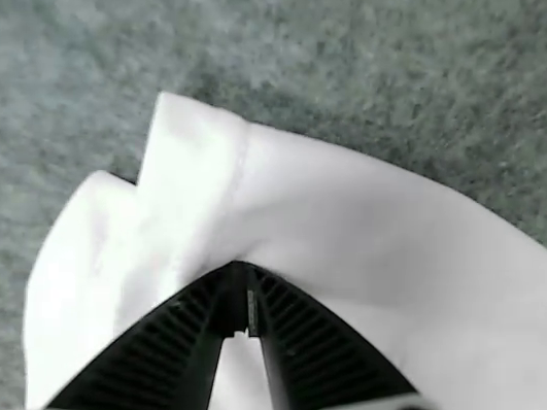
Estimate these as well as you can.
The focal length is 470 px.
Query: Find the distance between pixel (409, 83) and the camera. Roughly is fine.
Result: 4 inches
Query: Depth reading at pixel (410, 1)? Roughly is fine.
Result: 4 inches
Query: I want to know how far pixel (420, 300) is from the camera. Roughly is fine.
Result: 5 inches
